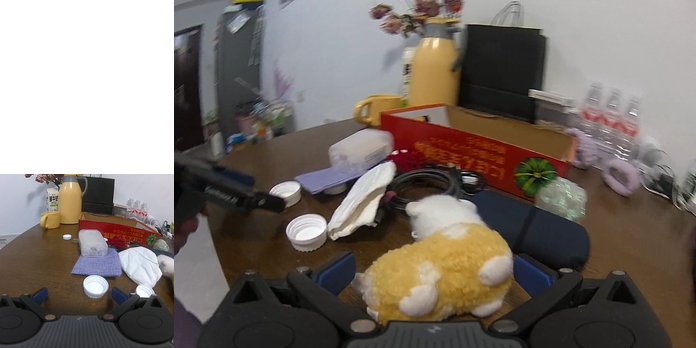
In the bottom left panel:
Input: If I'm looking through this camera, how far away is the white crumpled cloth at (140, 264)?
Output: The depth is 194 mm.
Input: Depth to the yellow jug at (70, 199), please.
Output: Roughly 455 mm.
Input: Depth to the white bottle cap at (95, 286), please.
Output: I'd estimate 156 mm.
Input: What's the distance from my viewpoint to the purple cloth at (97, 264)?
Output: Somewhere near 217 mm.
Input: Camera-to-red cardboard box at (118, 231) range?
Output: The depth is 325 mm.
